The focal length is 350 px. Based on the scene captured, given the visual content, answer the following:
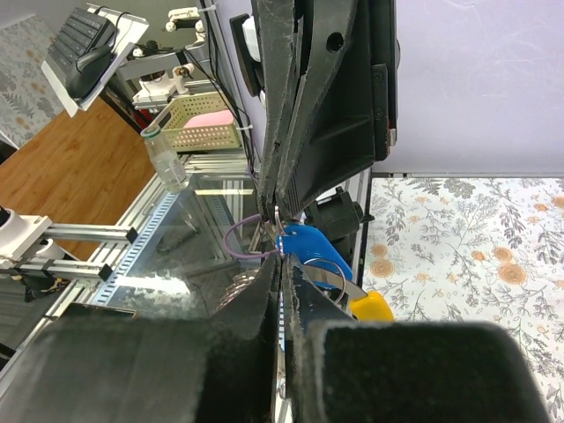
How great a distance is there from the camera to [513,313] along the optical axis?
1.639ft

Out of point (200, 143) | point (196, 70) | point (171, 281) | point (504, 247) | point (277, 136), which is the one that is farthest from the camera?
point (196, 70)

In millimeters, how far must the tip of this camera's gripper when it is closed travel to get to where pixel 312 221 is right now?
384

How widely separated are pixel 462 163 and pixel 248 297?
0.813 m

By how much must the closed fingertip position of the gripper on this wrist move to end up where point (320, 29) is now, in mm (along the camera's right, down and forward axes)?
(16, -101, 3)

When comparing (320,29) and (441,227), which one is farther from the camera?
(441,227)

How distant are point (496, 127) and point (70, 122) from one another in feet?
6.859

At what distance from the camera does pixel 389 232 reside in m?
0.656

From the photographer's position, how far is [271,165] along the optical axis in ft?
0.460

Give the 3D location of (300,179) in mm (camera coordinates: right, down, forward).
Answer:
(7, -15, 143)

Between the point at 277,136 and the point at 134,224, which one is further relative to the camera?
the point at 134,224

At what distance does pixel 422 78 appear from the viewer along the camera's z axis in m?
0.674

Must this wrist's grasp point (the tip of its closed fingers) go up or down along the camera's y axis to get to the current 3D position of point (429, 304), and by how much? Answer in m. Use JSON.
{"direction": "down", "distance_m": 0.121}

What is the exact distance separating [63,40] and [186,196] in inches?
16.55

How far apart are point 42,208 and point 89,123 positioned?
0.607 meters

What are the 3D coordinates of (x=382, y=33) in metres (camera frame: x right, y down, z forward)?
(0.048, -0.090, 0.169)

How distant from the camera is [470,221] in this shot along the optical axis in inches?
25.04

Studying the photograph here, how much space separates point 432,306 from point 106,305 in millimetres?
587

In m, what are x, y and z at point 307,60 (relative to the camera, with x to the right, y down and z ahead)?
(0.010, -0.071, 0.157)

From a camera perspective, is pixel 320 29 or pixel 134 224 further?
pixel 134 224

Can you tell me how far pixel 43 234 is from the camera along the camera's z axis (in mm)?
846

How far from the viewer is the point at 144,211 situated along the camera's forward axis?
0.855 m

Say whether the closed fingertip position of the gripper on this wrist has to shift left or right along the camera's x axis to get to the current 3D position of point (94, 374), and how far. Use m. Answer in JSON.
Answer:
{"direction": "left", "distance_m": 0.017}

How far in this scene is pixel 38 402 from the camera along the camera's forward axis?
0.030 metres

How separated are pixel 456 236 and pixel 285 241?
567 mm

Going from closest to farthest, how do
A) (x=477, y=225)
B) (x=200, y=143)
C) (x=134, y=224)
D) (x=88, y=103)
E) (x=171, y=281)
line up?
(x=88, y=103)
(x=477, y=225)
(x=171, y=281)
(x=134, y=224)
(x=200, y=143)

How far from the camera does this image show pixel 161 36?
192.4 cm
